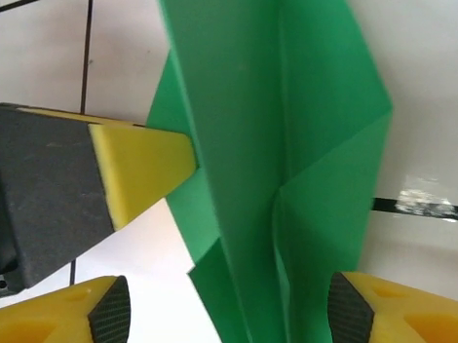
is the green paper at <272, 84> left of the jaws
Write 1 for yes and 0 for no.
0

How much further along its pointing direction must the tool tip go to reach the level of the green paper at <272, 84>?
54 mm along the approach axis.

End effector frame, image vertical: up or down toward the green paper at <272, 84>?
In the picture, up.

